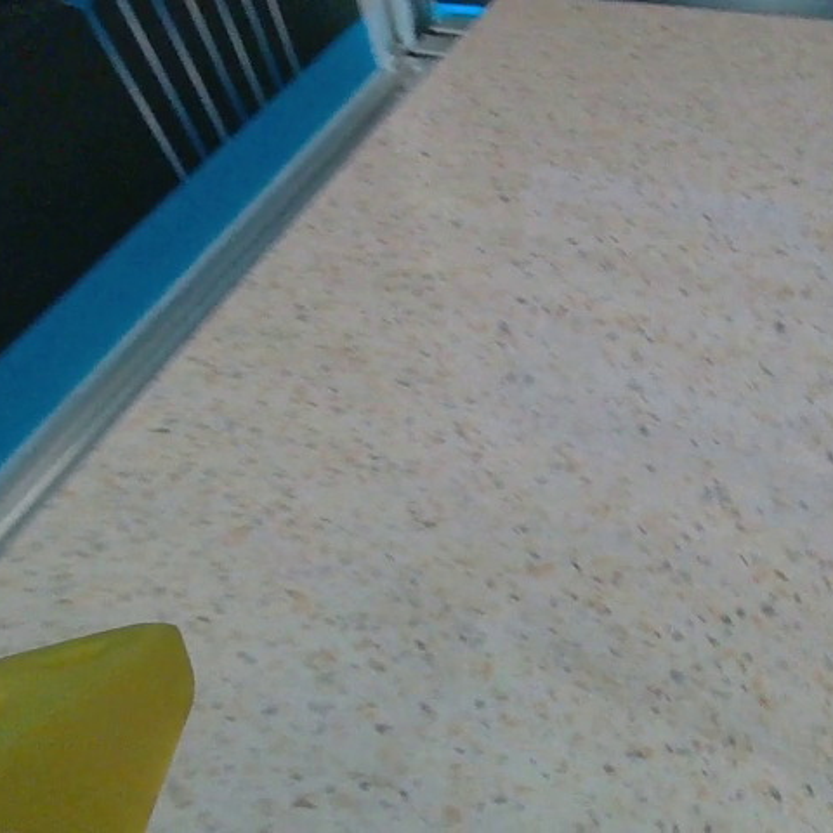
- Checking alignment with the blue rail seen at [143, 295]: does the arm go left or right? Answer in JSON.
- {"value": "left"}
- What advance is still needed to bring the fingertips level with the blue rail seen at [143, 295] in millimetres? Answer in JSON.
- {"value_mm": 275}
